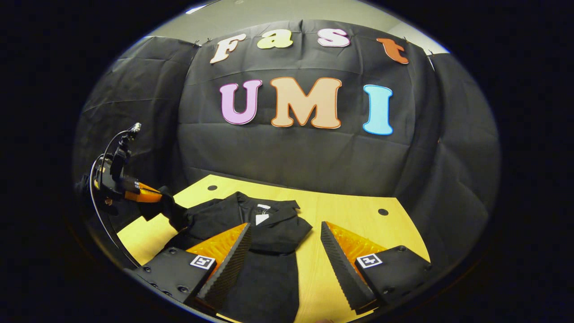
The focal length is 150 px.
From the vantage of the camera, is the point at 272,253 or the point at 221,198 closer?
the point at 272,253

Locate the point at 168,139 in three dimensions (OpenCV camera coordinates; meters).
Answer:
(-0.874, -0.311, 0.838)

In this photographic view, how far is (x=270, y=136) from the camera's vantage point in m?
0.747

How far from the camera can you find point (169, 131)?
0.829 meters

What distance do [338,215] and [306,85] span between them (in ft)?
2.236

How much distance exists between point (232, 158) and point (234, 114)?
0.306 m

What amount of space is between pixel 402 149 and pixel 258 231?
2.546 ft

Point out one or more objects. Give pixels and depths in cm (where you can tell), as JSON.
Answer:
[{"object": "sleeve", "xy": [172, 211]}, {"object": "garment", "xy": [264, 251], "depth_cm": 35.8}]

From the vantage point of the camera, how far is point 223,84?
0.686 m

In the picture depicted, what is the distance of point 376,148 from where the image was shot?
60.6 centimetres

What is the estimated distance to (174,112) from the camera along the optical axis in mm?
796

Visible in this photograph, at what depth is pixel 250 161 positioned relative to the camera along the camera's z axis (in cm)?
83.8

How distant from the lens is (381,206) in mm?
579

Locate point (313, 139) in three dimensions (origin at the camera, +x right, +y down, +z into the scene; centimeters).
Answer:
(14.8, -19.7, 69.1)

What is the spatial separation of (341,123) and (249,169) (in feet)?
1.910

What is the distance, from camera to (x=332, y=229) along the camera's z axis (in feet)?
0.411

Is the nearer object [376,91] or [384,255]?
[384,255]

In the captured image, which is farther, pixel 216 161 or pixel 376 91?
pixel 216 161
